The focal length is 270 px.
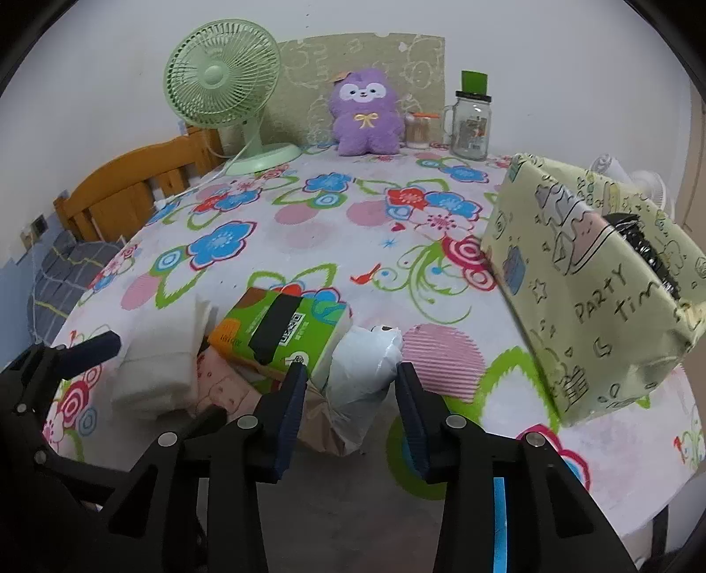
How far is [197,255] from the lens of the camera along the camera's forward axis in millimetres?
261

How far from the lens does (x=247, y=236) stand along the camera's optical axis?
0.276 metres

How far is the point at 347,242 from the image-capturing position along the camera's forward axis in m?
0.249

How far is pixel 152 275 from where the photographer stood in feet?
0.804

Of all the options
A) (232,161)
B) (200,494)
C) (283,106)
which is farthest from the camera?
(283,106)

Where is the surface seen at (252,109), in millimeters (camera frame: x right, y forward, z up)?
(-172, 366, 339)

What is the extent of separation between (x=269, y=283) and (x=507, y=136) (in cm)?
67.4

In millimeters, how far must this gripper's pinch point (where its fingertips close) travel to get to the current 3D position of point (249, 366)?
64

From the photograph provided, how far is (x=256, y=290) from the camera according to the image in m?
0.173

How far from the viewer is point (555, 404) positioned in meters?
0.120

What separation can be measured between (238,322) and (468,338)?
145 millimetres

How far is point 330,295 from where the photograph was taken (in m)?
0.201

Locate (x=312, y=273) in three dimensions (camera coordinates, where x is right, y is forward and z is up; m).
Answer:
(-0.031, 0.221, 0.024)

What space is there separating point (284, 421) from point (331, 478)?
0.060 metres

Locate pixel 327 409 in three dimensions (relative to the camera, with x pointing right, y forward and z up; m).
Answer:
(-0.011, 0.117, -0.049)

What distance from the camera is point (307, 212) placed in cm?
30.1

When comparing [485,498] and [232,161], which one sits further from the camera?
[232,161]

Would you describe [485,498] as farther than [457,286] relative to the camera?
No

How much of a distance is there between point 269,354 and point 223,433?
0.070 metres

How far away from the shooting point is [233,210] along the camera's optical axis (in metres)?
0.334

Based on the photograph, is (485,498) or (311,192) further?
(311,192)

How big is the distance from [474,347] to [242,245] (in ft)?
0.777

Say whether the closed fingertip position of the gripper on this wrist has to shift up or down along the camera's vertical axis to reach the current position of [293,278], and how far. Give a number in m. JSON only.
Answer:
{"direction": "up", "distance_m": 0.056}

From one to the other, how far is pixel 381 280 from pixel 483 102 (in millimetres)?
448

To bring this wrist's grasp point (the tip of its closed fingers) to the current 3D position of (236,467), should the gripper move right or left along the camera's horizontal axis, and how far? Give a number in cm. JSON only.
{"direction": "left", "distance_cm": 3.0}

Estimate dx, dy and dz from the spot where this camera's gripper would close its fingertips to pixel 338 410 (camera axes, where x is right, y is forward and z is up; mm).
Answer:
(-7, -13, -12)

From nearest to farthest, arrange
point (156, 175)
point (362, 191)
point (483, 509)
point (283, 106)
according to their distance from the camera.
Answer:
point (483, 509) → point (362, 191) → point (283, 106) → point (156, 175)
